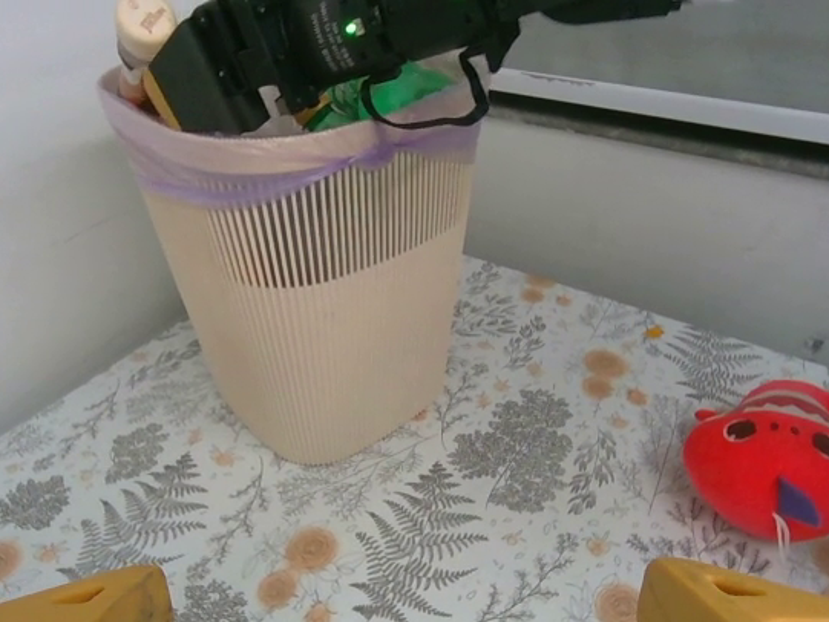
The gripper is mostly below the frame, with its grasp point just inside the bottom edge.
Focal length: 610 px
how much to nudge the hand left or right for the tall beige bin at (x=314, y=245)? Should be 5.4 centimeters left.
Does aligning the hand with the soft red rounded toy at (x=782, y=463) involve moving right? yep
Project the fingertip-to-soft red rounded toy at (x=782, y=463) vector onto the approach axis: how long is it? About 29.0 centimeters, forward only.
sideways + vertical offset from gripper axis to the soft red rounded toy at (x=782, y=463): Move 27.3 centimeters right and 17.3 centimeters down.
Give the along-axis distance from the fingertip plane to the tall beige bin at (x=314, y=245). About 31.0 centimeters.
